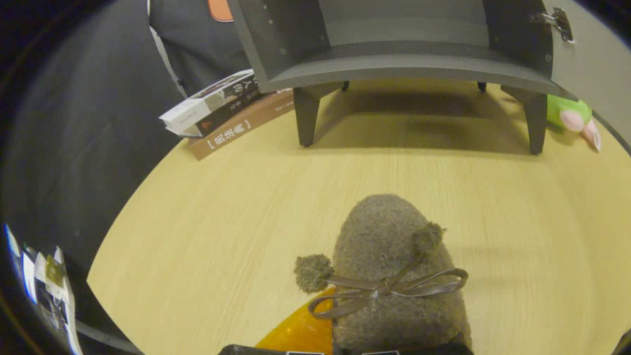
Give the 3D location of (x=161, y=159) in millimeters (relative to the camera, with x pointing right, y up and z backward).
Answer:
(-636, 108, -812)

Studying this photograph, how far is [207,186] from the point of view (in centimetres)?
35.4

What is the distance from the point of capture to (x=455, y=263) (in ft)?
0.497

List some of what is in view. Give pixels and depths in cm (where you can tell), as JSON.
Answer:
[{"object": "pale wooden tabletop", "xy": [221, 225], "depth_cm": 26.9}, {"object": "fuzzy brown shoe", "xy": [392, 275]}, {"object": "grey shoe cabinet", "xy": [406, 65], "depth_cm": 20.6}, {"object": "hinge", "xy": [560, 24]}]

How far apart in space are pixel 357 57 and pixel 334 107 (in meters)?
0.174

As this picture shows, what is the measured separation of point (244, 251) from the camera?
0.225 m

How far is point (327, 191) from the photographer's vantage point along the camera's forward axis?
0.881ft

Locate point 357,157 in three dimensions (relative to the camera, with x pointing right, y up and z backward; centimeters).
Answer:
(5.5, 3.2, -30.7)

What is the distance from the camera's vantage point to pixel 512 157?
233mm

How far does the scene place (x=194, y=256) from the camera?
0.238m

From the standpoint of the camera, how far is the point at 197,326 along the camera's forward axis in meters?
0.161

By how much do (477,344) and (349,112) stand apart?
1.395 feet

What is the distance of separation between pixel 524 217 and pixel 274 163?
1.090 ft

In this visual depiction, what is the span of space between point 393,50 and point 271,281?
0.372 meters

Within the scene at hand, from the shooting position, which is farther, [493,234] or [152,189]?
[152,189]

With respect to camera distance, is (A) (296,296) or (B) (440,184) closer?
(A) (296,296)

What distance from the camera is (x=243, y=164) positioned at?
373mm

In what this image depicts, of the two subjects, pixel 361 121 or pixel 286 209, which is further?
pixel 361 121
